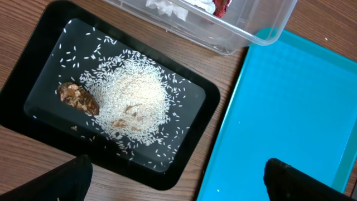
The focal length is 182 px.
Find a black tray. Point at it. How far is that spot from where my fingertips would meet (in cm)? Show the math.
Where the fingertips would meet: at (177, 165), depth: about 9.5 cm
Black tray: at (33, 78), depth: about 26.2 cm
Ahead = object depth - fingertip depth = 26.2 - 9.5 = 16.7 cm
Right of the fingertips: about -21.2 cm
Down from the fingertips: about -6.7 cm
Distance = sqrt(ahead^2 + right^2 + down^2) = sqrt(16.7^2 + (-21.2)^2 + (-6.7)^2) = 27.8 cm
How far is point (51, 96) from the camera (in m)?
0.274
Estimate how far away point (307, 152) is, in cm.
36.2
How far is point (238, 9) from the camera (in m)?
0.313
